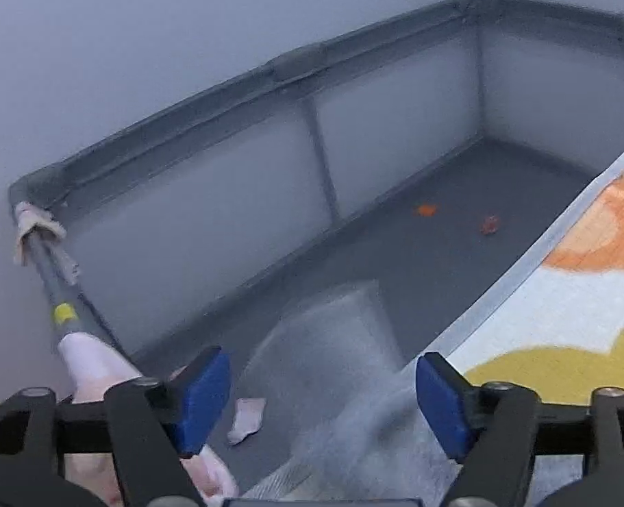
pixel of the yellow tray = yellow tray not visible
